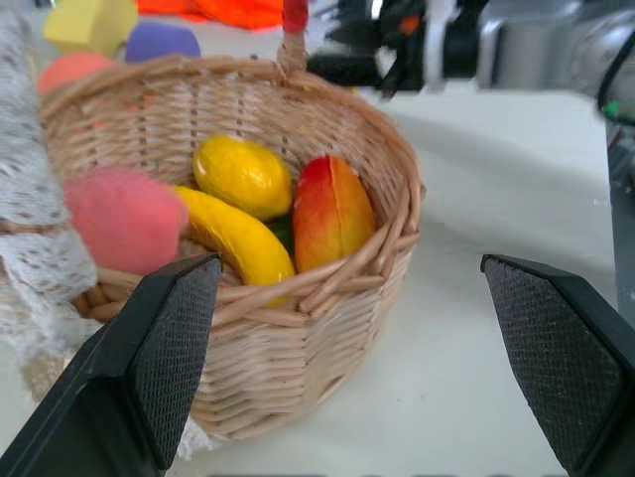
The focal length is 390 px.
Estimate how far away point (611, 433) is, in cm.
6.0
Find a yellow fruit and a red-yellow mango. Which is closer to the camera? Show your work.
Yellow fruit: at (243, 174), depth ≈ 25.3 cm
Red-yellow mango: at (332, 215), depth ≈ 22.1 cm
Depths: 22.1 < 25.3
Answer: red-yellow mango
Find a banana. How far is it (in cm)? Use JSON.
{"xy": [232, 239], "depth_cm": 22.6}
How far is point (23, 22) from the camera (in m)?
0.08
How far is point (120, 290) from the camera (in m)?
0.12
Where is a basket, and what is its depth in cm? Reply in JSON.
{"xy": [328, 329], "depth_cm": 15.2}
